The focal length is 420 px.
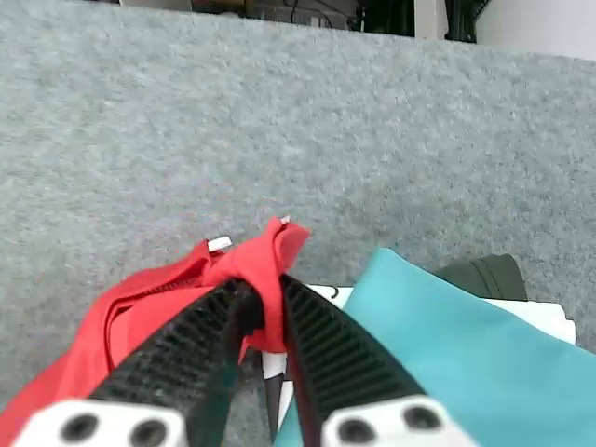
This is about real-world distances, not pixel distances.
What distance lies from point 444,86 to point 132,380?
1.012ft

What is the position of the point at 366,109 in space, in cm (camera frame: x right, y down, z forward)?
(5.5, -8.1, 31.7)

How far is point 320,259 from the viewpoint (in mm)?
289

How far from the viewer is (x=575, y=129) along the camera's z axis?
12.41 inches

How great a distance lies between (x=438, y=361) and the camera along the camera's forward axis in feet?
0.78

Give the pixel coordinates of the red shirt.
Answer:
[247, 270]

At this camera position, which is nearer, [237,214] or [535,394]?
[535,394]

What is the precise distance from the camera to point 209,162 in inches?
12.03

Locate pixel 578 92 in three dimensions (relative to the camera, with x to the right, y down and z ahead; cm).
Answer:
(21.9, -9.6, 32.3)

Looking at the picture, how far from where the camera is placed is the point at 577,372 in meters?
0.22

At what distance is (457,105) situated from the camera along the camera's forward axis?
0.32 meters

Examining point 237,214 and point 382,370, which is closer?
point 382,370

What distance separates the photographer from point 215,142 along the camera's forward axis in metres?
0.31

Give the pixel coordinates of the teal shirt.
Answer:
(438, 363)

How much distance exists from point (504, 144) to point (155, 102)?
0.851ft

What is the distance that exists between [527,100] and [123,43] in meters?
0.31

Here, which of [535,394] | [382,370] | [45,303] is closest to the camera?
[382,370]

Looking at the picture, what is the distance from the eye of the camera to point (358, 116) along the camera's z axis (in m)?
0.32

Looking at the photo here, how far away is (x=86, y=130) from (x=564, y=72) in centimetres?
36.6
